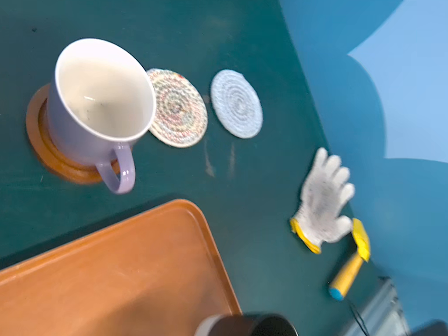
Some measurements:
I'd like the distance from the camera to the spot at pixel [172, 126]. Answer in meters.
0.398 meters.
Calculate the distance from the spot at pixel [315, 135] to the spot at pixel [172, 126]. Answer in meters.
0.338 meters.
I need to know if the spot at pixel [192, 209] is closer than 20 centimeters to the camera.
No.
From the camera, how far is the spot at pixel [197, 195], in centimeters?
39.9 centimeters.
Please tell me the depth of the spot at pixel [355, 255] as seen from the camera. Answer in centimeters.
57.2 centimeters.
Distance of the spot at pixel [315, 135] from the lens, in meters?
0.621 meters.
